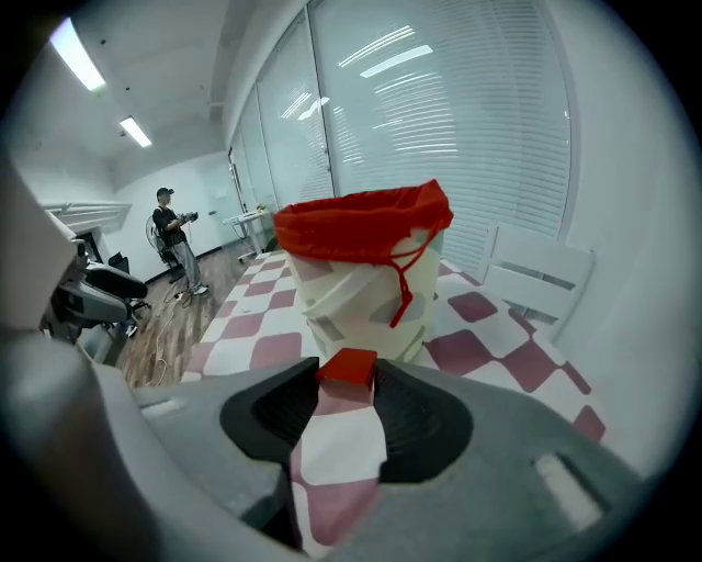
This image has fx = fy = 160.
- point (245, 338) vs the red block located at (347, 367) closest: red block located at (347, 367)
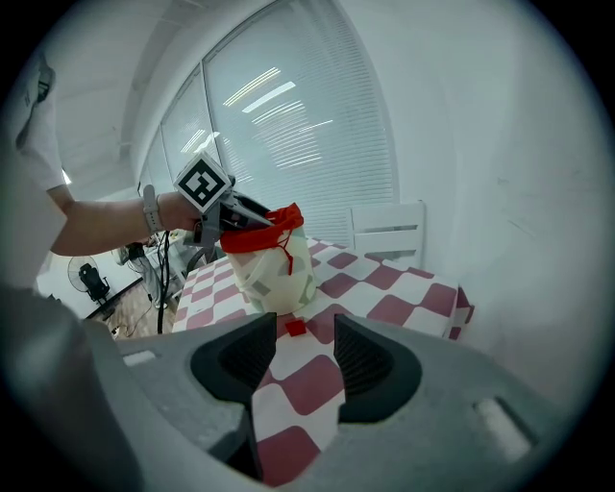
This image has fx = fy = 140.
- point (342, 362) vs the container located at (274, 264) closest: point (342, 362)
